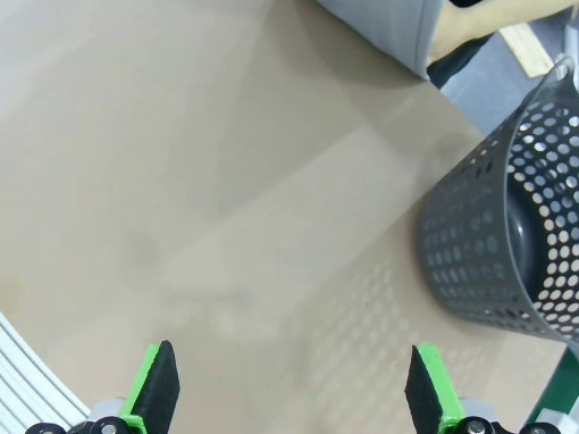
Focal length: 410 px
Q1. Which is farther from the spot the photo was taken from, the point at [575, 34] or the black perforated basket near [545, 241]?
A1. The point at [575, 34]

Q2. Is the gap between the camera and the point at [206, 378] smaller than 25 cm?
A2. No

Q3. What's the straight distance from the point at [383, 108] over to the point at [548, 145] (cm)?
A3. 21.8 cm

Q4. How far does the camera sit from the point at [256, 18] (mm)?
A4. 511 mm

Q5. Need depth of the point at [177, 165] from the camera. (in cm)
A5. 44.5 cm

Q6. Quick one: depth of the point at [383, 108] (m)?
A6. 0.520 m

